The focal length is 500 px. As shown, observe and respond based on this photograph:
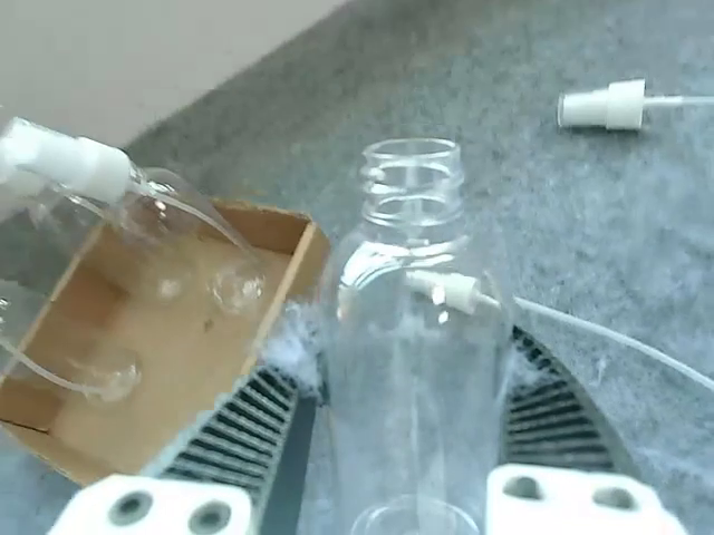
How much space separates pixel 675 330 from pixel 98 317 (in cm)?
31.9

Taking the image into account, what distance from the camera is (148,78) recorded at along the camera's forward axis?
0.40 metres

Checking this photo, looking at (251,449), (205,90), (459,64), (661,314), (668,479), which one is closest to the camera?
(251,449)

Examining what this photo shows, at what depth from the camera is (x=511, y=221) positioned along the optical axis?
0.876ft

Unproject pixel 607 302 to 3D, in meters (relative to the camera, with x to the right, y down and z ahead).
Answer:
(0.115, 0.017, 0.231)

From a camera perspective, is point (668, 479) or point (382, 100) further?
point (382, 100)

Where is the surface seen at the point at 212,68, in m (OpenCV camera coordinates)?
(-0.116, -0.160, 0.410)

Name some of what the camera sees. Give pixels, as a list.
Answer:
- clear uncapped bottle (412, 280)

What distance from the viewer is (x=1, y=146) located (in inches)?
7.36

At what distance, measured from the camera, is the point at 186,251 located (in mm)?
334

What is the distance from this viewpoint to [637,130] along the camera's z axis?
26.6 cm

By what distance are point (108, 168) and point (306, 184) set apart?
0.468 feet

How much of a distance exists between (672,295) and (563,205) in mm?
67

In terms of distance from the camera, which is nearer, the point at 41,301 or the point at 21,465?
the point at 41,301

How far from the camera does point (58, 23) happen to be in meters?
0.35

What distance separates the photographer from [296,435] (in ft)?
0.34

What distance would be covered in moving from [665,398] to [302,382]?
0.550 ft

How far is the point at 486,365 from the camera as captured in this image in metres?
0.11
